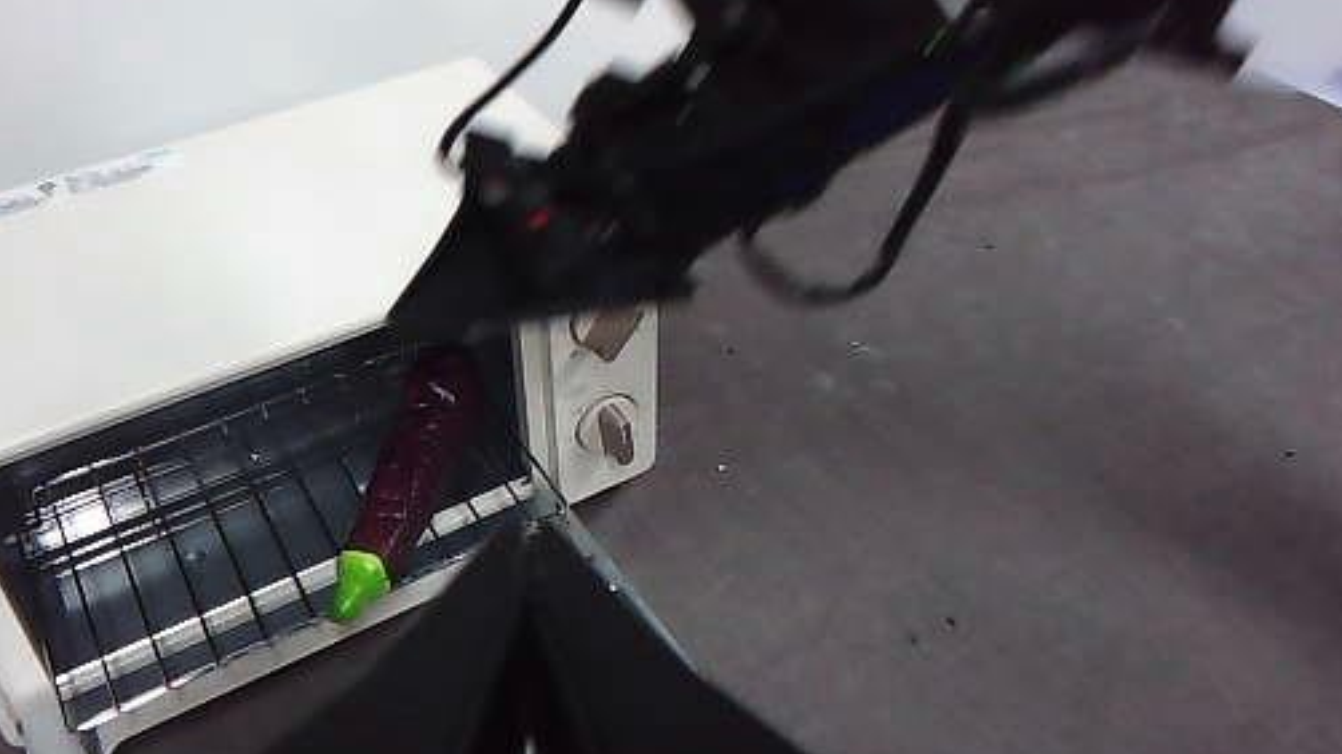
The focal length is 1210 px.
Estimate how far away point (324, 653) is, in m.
0.633
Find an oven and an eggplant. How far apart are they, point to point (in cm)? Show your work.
Oven: pixel (108, 268), depth: about 57.2 cm
Eggplant: pixel (413, 482), depth: about 59.3 cm
Offset in the image plane: about 17.5 cm
Depth offset = 59.3 - 57.2 = 2.1 cm
Distance = sqrt(offset in the image plane^2 + depth offset^2) = sqrt(17.5^2 + 2.1^2) = 17.6 cm
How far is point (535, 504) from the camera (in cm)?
66.5
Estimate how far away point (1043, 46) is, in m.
0.339
